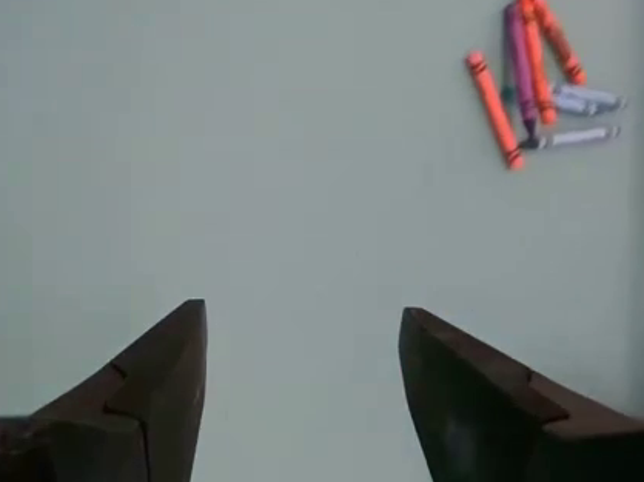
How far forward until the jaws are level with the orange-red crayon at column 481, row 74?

About 24.4 cm, forward only.

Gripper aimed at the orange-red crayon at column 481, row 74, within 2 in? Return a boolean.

false

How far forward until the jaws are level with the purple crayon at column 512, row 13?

Estimated 27.0 cm.

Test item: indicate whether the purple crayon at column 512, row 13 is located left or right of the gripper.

Right!

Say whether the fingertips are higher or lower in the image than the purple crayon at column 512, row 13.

In the image, the fingertips appear lower than the purple crayon at column 512, row 13.

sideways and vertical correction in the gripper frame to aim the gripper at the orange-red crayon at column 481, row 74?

It's 13.4 cm right and 4.6 cm up in the gripper's frame.

